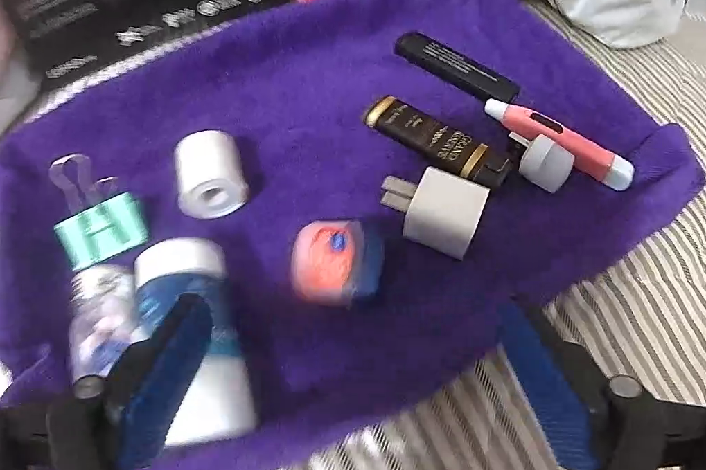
1. If the robot finishes with the green clip and moves on to the brown tube at (436, 142), is its sideways motion in the image to the left or right?
Right
2. Asked to hand over the left-hand one of the two as seen in the picture, which would you give, the white cap at (546, 164) or the white roll?
The white roll
3. Suppose the blue tube at (231, 334) gets flicked horizontally so it crosses the whole picture before leaving. Does it go right or left?
Right
4. Between the white roll and the brown tube at (436, 142), which has the larger pixel column number, counting from the image's left edge: the white roll or the brown tube at (436, 142)?
The brown tube
5. If you cropped rows off the top of the photo one at a time, which of the green clip or the small bottle at (100, 315) would disappear first?
The green clip
6. If each object's y is its pixel distance from the top edge of the image, which is nearer zero, the small bottle at (100, 315) or the white roll?
The white roll
